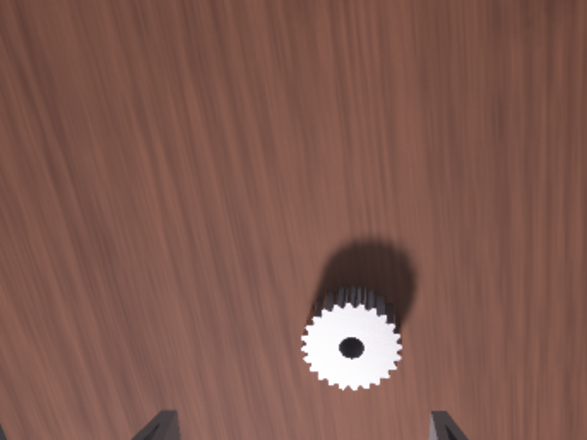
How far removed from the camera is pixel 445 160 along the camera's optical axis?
0.175m

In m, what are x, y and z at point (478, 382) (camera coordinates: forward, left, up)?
(0.202, -0.074, -0.065)

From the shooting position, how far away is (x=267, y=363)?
0.214m

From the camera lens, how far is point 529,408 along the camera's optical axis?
0.203 meters

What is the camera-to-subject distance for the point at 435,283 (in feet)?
0.627

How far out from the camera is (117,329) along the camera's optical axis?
8.62 inches

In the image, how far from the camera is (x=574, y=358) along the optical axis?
0.193 meters

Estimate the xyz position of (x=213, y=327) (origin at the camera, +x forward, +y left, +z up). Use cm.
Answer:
(21.2, 3.1, -4.3)

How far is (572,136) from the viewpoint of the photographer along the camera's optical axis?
0.166 meters

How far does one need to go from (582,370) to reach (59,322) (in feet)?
0.684

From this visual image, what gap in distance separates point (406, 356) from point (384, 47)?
11.6 centimetres

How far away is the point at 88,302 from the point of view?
21.6 cm
